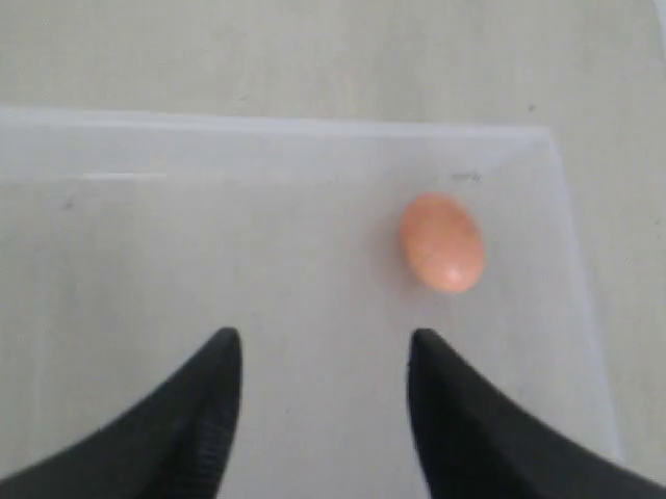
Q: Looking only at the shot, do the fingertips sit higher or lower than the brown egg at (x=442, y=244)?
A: Lower.
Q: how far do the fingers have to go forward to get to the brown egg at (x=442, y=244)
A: 15.3 centimetres.
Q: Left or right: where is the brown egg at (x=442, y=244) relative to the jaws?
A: Right.
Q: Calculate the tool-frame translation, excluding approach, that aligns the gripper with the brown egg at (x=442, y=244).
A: 6.2 centimetres to the right and 3.3 centimetres down.
